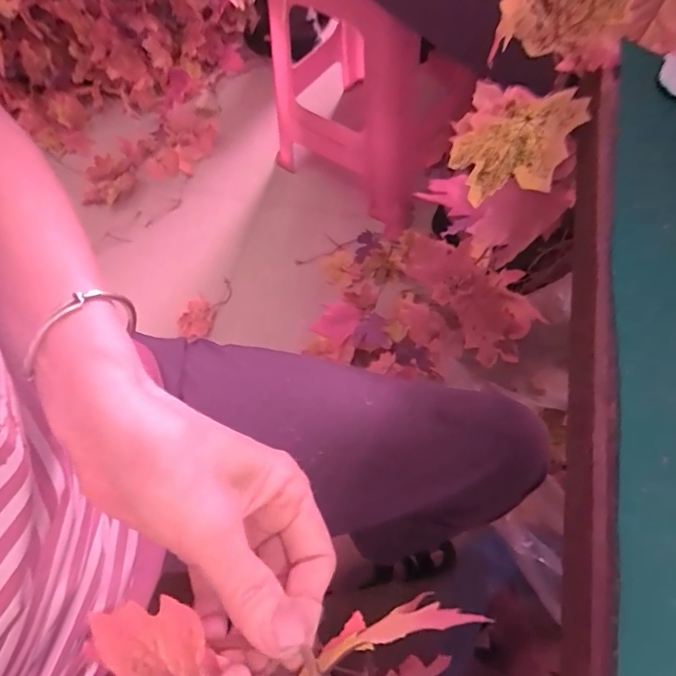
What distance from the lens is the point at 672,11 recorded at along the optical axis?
0.30 meters

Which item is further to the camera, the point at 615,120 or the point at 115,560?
the point at 115,560

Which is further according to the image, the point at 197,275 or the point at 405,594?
the point at 197,275

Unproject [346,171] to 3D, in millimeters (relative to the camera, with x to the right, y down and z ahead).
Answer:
(19, -395, 1147)

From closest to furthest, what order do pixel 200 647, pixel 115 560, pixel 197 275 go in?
pixel 200 647, pixel 115 560, pixel 197 275

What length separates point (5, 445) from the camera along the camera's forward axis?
20.1cm

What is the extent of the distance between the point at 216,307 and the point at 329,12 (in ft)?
2.11

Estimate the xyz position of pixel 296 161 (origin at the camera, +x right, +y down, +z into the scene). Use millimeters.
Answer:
(-103, -433, 1183)

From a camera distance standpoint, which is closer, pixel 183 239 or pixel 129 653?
pixel 129 653

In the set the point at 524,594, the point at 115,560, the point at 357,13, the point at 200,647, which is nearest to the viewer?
the point at 200,647

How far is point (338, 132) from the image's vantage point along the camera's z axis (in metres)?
1.06

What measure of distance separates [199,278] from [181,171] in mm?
318

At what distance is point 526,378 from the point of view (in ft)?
2.54

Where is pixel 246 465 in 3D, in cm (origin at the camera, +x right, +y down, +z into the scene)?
(-4.2, 5.8, 21.9)

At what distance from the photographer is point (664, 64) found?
0.932ft

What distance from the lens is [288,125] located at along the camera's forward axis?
1.12 m

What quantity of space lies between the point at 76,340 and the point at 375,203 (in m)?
1.04

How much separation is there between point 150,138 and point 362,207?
0.60 m

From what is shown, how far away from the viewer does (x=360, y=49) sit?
1.19m

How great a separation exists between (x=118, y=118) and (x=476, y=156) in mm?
1311

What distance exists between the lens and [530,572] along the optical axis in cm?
52.6

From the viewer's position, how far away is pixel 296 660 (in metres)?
0.19

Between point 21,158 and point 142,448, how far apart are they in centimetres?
19.7
